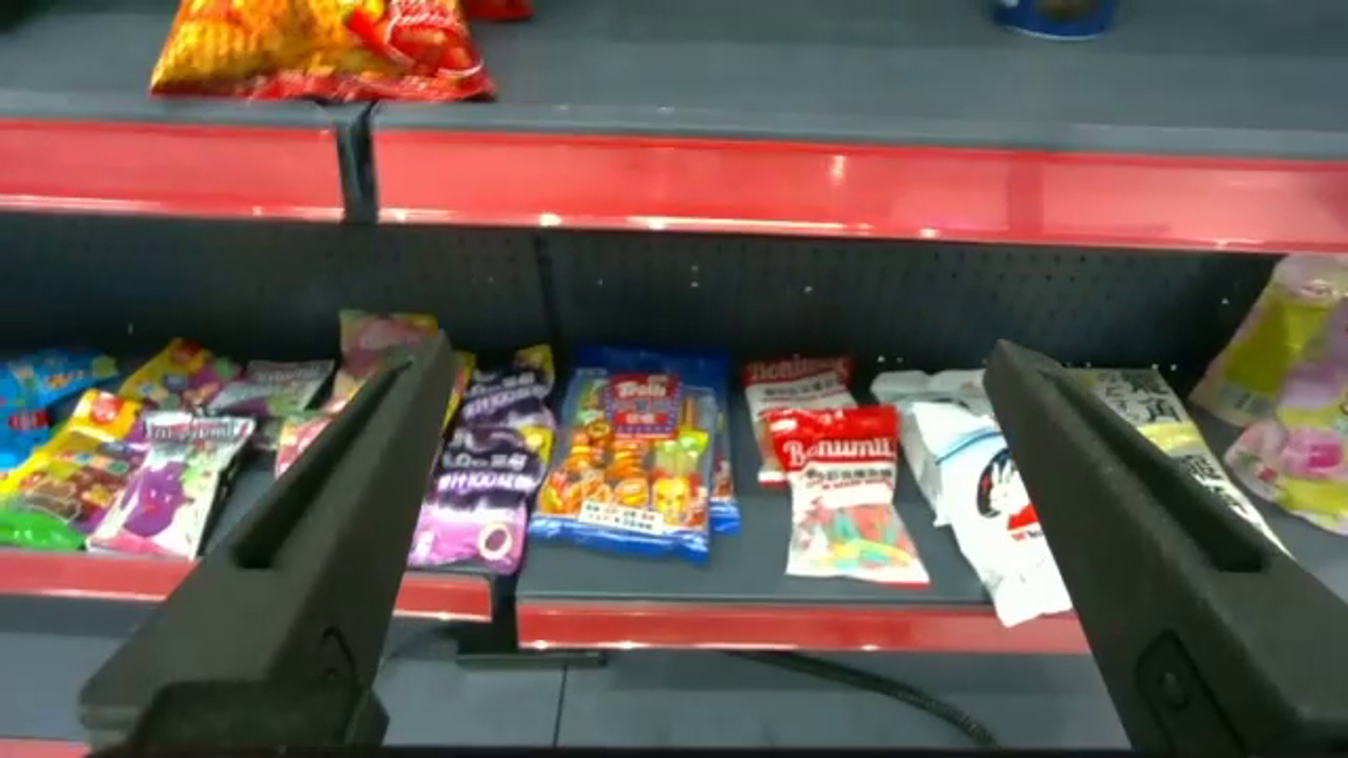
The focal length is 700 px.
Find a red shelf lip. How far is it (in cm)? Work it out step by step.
Position in the image: (95, 167)
Endpoints: (170, 213), (173, 125)
Span in the image = √((173 − 170)² + (213 − 125)²) = 88 px
True span ≈ 3.5 cm
Distance = focal length × true span / span in the image = 700 × 3.5 / 88 = 27.8 cm
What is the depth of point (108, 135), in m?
0.280
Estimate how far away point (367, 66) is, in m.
0.281
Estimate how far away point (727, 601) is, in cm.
51.3
